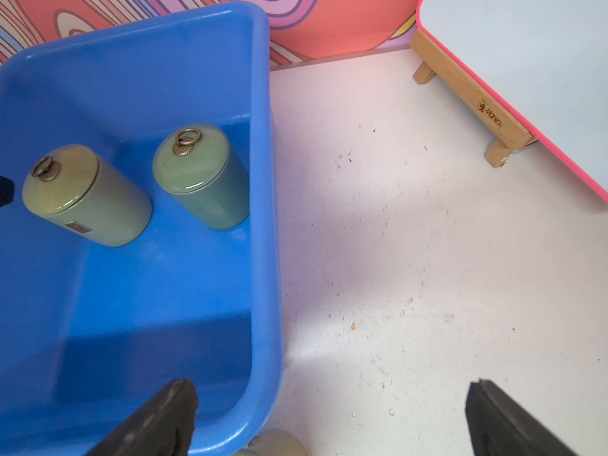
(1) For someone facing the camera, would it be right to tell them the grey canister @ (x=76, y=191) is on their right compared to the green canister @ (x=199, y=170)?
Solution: yes
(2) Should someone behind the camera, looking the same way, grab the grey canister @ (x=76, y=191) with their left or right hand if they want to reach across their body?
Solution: right
